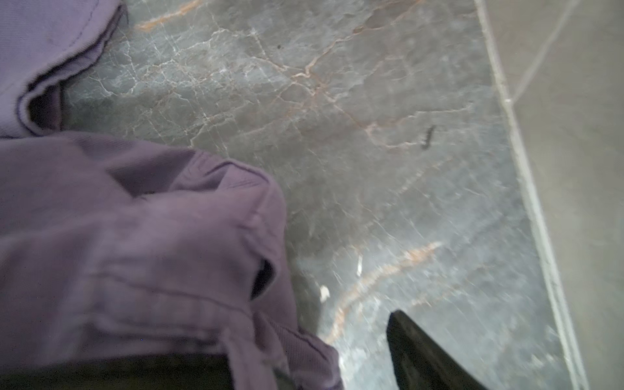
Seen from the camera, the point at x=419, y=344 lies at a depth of 0.07 metres.
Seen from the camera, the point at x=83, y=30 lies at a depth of 0.16 metres.
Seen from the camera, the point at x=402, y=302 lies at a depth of 0.17 metres.
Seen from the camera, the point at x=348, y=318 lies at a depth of 0.16 metres.
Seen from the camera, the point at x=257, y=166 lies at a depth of 0.17 metres.
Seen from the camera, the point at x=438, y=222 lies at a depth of 0.18 metres.
